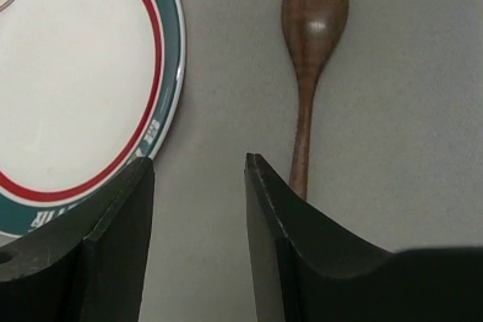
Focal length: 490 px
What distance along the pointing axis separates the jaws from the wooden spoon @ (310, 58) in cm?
8.3

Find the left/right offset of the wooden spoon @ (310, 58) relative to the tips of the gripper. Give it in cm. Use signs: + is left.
-5.1

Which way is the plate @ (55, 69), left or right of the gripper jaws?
left

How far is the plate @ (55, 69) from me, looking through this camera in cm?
31.0

